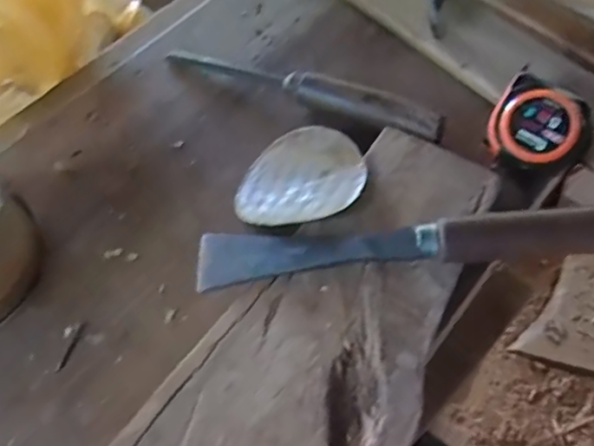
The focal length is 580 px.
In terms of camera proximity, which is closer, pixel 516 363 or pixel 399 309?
pixel 399 309

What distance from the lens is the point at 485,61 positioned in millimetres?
467

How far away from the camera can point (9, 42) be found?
1.750 feet

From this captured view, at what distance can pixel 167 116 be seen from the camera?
463 millimetres

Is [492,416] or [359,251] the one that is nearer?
[359,251]

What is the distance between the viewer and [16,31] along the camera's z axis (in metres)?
0.530

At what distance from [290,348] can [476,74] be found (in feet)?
0.893

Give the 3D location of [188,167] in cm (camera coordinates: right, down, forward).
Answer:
(-8.2, -4.2, 44.2)

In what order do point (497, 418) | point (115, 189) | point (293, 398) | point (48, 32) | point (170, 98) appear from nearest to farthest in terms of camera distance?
point (293, 398) → point (115, 189) → point (170, 98) → point (48, 32) → point (497, 418)

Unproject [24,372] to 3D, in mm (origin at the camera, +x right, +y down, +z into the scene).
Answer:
(-170, 93, 363)

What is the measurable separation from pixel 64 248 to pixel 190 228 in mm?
87

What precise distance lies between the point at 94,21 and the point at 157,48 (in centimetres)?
16.2

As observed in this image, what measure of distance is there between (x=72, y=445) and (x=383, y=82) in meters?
0.349

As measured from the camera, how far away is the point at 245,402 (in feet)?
1.066

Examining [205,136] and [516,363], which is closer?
[205,136]

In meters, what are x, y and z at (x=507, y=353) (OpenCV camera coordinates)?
(0.404, 0.250, 1.116)

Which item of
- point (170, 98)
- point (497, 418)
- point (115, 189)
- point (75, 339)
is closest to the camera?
point (75, 339)

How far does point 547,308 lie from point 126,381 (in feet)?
3.210

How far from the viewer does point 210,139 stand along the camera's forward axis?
45.2cm

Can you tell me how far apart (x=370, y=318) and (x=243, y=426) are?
9.6cm

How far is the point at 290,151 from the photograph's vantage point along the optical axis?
1.398 feet

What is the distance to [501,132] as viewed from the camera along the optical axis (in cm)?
40.0

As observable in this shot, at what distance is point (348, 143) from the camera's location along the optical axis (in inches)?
15.98
